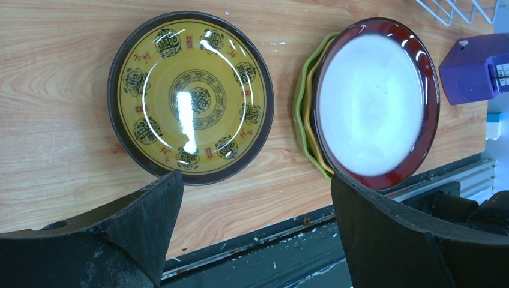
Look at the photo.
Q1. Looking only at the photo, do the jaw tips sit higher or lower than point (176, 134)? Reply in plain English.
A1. The jaw tips are lower in the photo.

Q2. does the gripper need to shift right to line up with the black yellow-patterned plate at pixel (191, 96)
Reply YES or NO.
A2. NO.

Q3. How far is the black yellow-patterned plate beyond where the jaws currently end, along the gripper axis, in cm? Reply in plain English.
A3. 10.4cm or so.

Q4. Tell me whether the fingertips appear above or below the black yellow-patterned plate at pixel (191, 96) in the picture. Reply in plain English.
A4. In the picture, the fingertips are below the black yellow-patterned plate at pixel (191, 96).

